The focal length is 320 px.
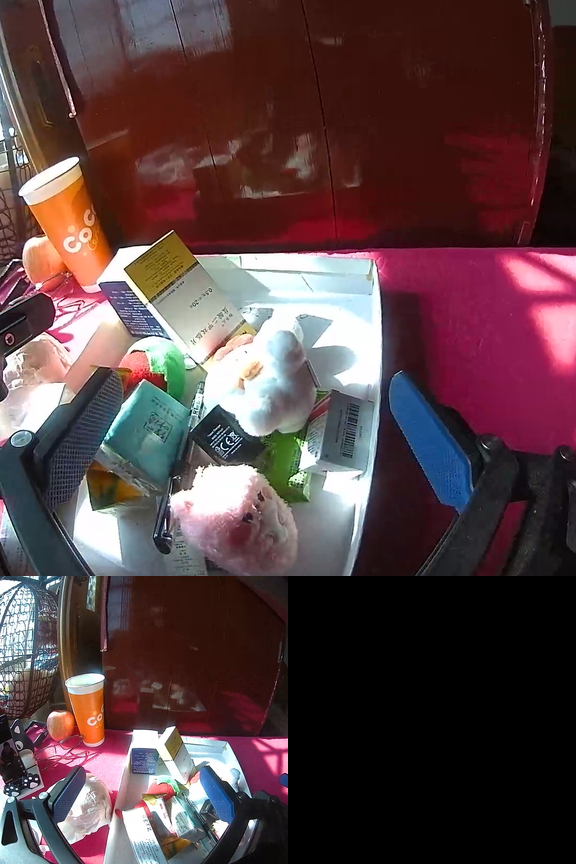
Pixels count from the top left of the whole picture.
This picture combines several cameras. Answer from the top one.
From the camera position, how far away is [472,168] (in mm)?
288

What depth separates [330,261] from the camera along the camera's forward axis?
0.999ft

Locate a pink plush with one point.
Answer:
(236, 524)

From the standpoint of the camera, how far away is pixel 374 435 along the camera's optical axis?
174 millimetres

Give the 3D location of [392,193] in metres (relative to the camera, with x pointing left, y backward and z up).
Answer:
(-0.114, -0.327, 0.101)

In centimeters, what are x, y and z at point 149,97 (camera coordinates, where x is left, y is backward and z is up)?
(14.3, -28.1, 20.5)

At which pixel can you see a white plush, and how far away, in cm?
[275,377], 17.5 cm

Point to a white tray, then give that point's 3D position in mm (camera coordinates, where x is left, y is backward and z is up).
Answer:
[358, 471], at (-45, -170, -110)

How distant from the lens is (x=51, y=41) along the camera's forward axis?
22.1cm

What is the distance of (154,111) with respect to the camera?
0.959 feet

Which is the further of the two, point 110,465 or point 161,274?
point 161,274

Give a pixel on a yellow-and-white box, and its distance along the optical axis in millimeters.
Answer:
(185, 295), 250 millimeters

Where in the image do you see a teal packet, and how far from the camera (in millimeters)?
(147, 429), 175 millimeters

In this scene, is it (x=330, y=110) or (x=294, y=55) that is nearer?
(x=294, y=55)

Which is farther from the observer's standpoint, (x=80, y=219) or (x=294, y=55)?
(x=80, y=219)

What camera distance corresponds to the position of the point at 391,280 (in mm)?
327

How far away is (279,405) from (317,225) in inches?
9.65

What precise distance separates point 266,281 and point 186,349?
0.119 meters

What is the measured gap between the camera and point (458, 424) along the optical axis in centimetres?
7.7

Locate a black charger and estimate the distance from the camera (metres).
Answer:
[225, 439], 0.181 metres

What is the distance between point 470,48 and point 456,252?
229 mm

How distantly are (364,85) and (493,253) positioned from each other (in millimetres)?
238

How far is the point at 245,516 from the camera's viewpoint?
0.129 metres
